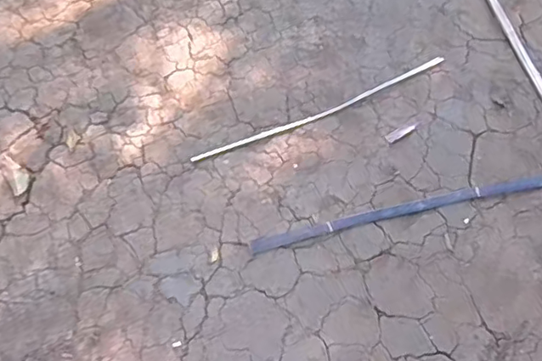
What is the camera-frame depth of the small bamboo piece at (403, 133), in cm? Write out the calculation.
Edge pixels: (386, 141), (418, 123)
Physical span parallel to the image plane: about 11.3 cm
Span in pixels = sqrt((418 - 386)^2 + (141 - 123)^2) = 37 px
Focal length: about 550 px
Depth = focal length * physical span / span in pixels = 550 * 11.3 / 37 = 168.0 cm
